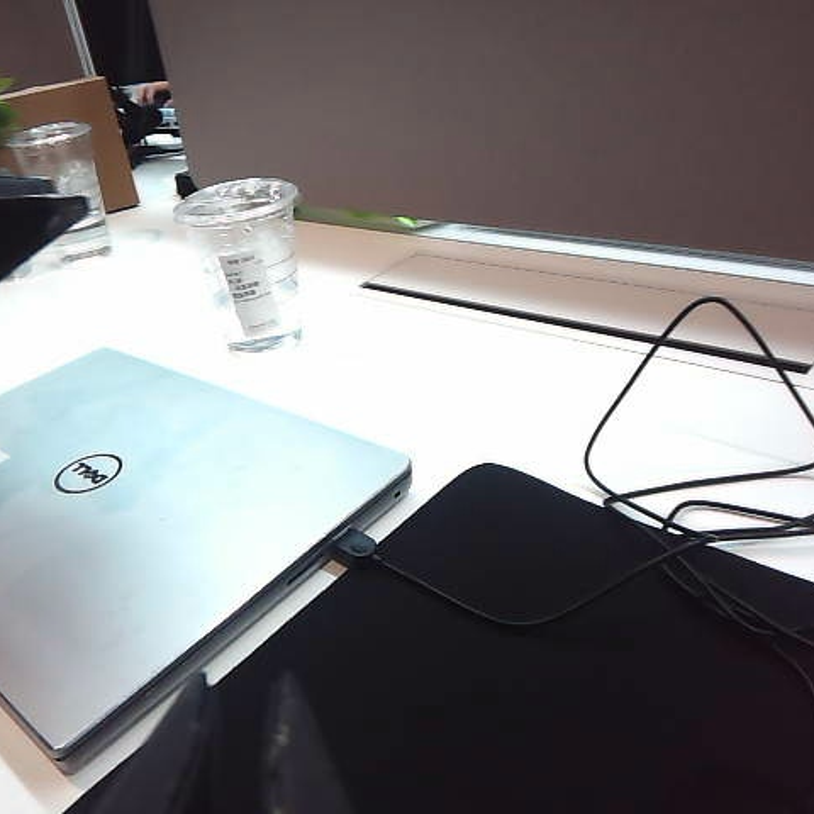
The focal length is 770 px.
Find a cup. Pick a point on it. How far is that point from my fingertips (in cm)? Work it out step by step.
Where the fingertips would meet: pixel (246, 704), depth ≈ 9.6 cm
Cup: pixel (238, 221), depth ≈ 55.5 cm
Ahead = object depth - fingertip depth = 55.5 - 9.6 = 45.9 cm
Right of the fingertips ≈ -4.9 cm
Down from the fingertips ≈ -16.9 cm
Total distance = √(ahead² + right² + down²) = √(45.9² + (-4.9)² + (-16.9)²) = 49.2 cm
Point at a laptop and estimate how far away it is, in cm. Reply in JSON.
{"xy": [102, 521], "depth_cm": 42.1}
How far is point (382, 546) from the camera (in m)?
0.39
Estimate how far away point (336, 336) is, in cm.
63.2
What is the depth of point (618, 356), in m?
0.53
